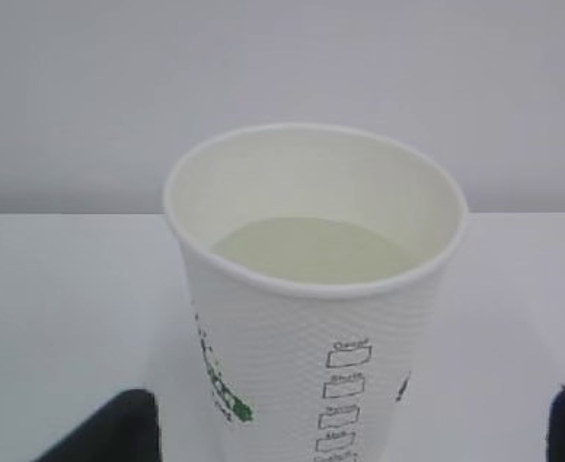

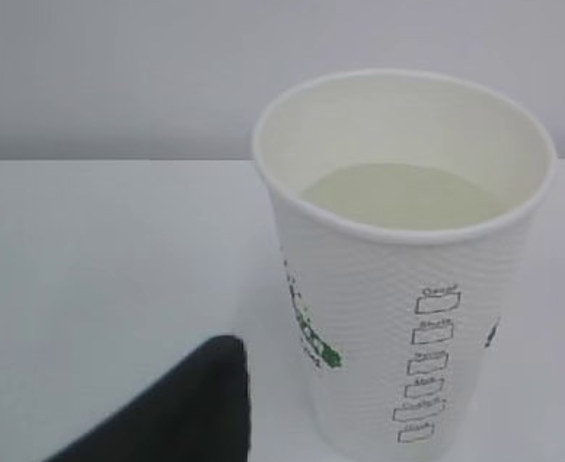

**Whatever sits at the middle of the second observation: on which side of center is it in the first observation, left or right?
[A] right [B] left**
B

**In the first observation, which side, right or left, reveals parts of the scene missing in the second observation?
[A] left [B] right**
B

